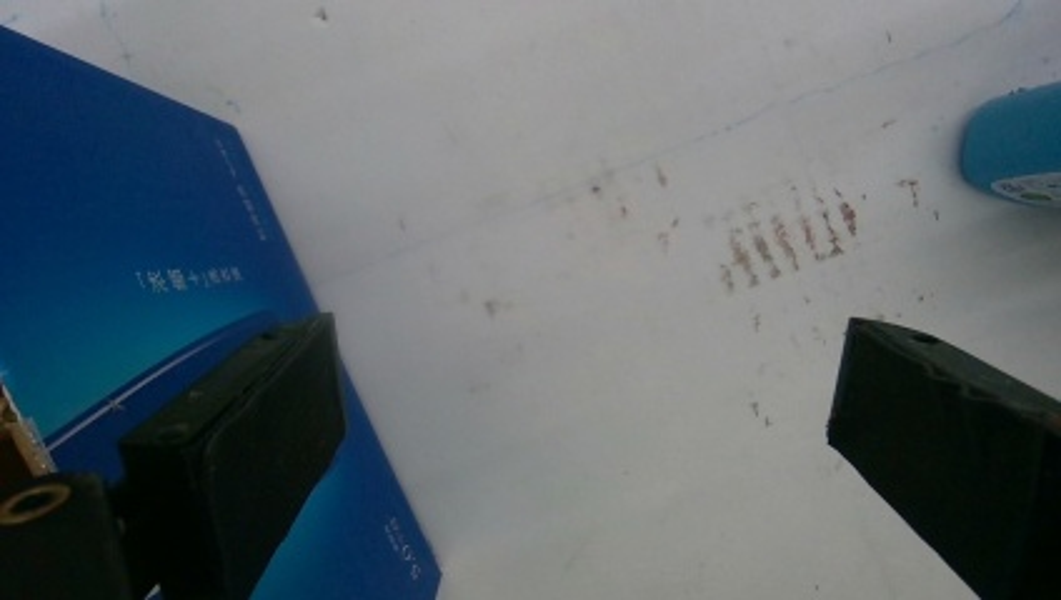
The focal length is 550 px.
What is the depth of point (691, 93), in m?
0.256
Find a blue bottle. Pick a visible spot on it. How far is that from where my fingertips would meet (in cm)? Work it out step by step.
Where the fingertips would meet: at (577, 336), depth ≈ 11.4 cm
Blue bottle: at (1012, 146), depth ≈ 23.1 cm
Ahead = object depth − fingertip depth = 23.1 − 11.4 = 11.7 cm
Right of the fingertips ≈ 19.7 cm
Down from the fingertips ≈ -7.4 cm
Total distance = √(ahead² + right² + down²) = √(11.7² + 19.7² + (-7.4)²) = 24.1 cm
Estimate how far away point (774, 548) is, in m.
0.287
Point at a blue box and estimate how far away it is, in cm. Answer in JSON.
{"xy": [153, 276], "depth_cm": 15.6}
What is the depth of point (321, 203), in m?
0.260
